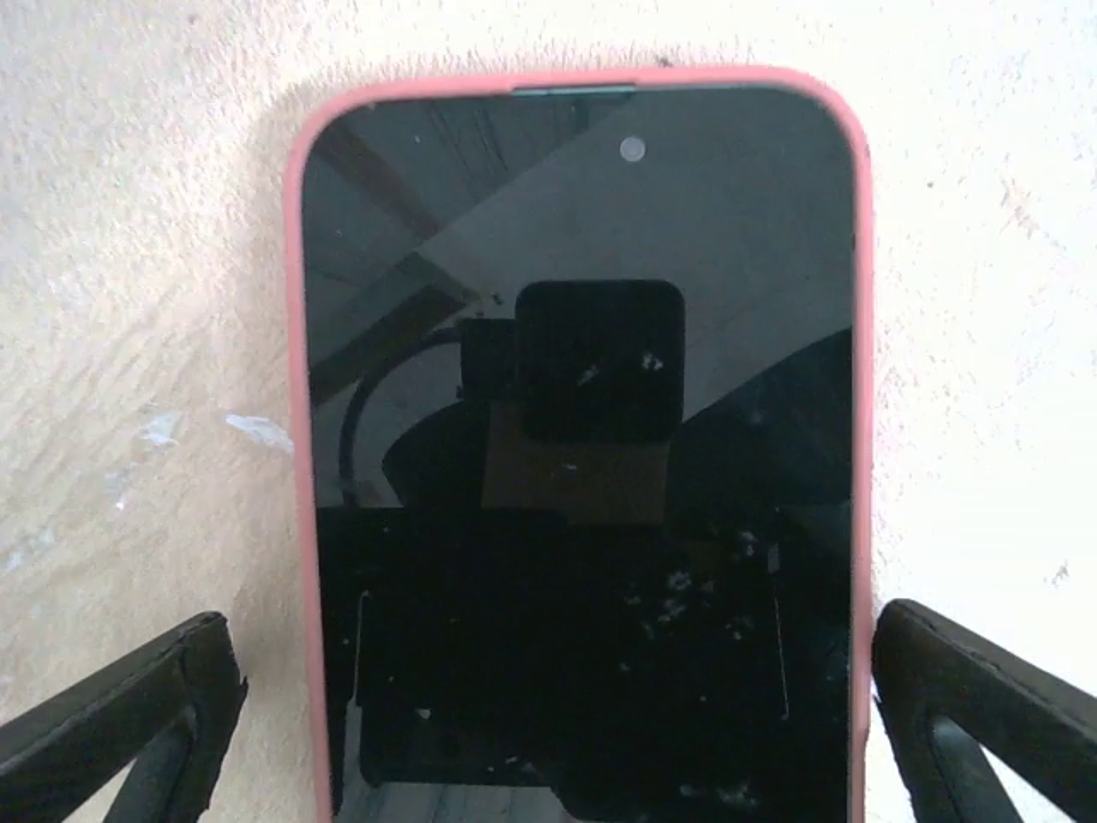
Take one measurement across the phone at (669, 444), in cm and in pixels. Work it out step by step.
Actual size ~ 7.4 cm
Endpoints: (299, 444), (869, 444)
Size in pixels = 869 - 299 = 570 px
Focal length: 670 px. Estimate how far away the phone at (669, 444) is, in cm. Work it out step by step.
Depth = focal length * actual size / size in pixels = 670 * 7.4 / 570 = 8.7 cm
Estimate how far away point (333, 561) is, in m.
0.09
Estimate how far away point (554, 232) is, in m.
0.09
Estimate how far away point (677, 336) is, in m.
0.09
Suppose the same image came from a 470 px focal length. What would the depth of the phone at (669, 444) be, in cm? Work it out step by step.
Depth = focal length * actual size / size in pixels = 470 * 7.4 / 570 = 6.1 cm
